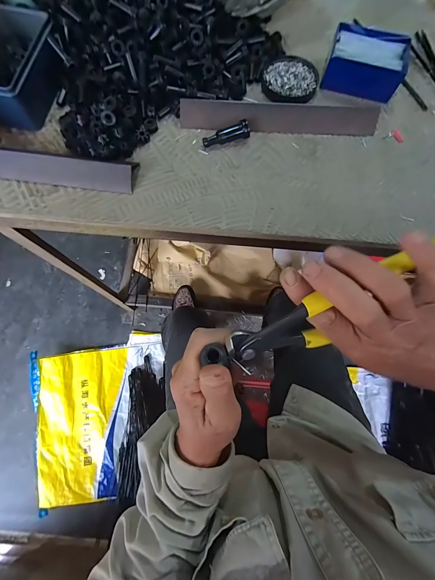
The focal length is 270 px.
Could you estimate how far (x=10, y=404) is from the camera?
3.495ft

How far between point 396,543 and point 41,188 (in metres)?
0.515

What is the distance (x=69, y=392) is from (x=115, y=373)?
0.587ft

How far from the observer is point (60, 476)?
0.989m

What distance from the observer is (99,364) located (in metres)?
1.083

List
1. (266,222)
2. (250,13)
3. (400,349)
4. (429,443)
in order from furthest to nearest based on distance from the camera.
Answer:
(429,443) > (250,13) > (266,222) > (400,349)

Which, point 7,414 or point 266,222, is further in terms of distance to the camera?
point 7,414

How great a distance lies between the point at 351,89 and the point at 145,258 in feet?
2.813

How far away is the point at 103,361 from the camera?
3.570 feet

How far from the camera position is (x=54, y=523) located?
989mm

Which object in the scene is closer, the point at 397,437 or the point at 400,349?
the point at 400,349

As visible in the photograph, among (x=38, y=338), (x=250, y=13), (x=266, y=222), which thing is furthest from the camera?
(x=38, y=338)

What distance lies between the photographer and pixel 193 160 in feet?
1.275

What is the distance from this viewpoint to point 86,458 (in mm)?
1013

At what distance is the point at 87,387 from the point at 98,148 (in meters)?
0.959

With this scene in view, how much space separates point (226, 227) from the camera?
360mm

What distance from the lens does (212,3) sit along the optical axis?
0.399 m

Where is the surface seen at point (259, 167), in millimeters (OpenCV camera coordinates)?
(59, -174, 390)

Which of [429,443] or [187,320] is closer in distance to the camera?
[187,320]

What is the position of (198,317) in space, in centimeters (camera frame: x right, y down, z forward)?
(-3.9, 5.7, 55.8)

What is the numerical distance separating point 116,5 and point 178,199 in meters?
0.289

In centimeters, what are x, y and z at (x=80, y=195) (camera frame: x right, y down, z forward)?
(-18.5, -12.8, 36.9)

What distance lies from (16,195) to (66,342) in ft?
2.975
